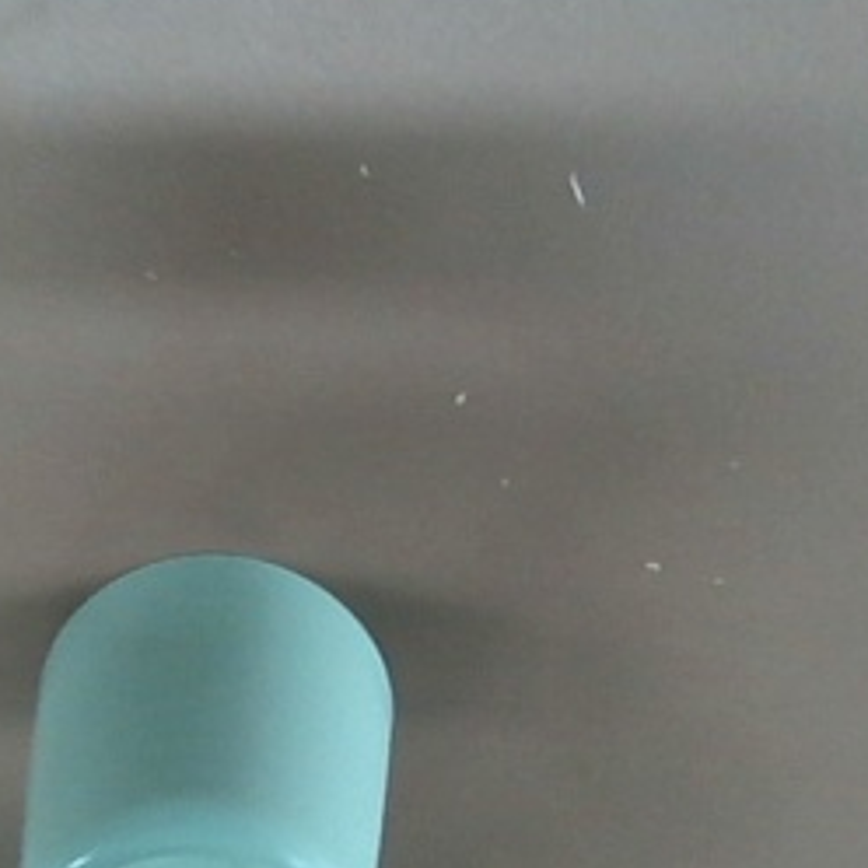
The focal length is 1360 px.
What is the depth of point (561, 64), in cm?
24.8
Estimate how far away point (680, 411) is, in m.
0.272
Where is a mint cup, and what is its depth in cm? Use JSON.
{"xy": [204, 820], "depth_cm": 21.1}
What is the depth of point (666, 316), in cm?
26.5
